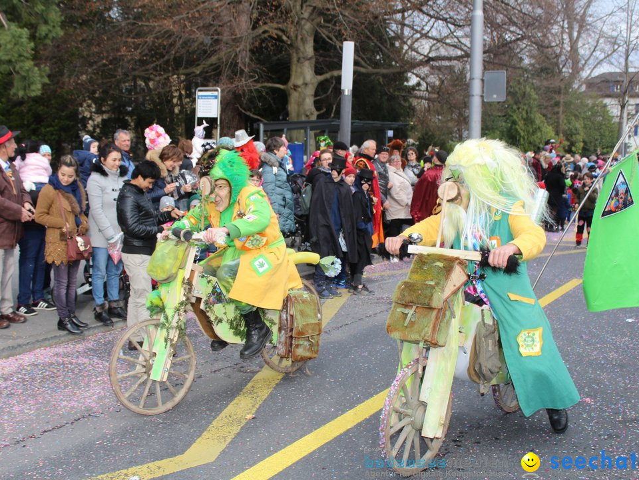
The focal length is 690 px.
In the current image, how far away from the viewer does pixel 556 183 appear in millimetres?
14829

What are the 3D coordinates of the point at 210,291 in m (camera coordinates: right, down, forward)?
(-0.79, 0.37, 5.01)

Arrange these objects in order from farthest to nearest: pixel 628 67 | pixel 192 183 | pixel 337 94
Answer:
pixel 628 67 > pixel 337 94 > pixel 192 183

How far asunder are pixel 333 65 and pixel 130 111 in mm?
6336

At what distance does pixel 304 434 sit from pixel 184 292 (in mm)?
1221

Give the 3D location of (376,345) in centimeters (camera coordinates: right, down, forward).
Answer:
(51, 94, 621)

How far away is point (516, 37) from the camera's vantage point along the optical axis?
58.7 ft

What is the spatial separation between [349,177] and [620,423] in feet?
15.6

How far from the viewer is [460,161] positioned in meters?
3.91

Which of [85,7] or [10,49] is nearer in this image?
[10,49]

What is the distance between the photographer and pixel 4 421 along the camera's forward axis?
457 centimetres

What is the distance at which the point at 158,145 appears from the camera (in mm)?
8522

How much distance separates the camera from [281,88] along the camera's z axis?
1948 cm

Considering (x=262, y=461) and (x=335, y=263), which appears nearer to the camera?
(x=262, y=461)

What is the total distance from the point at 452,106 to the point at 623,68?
24937 millimetres

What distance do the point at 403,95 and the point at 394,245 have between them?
1959 cm

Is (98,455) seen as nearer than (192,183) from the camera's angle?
Yes

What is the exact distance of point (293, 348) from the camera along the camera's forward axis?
16.6ft

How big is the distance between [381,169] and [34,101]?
13358mm

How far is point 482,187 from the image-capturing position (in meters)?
3.88

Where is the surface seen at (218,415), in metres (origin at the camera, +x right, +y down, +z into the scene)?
(-0.67, 1.17, 4.64)

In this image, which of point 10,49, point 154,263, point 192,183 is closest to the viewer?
point 154,263

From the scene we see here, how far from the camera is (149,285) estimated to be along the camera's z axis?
235 inches
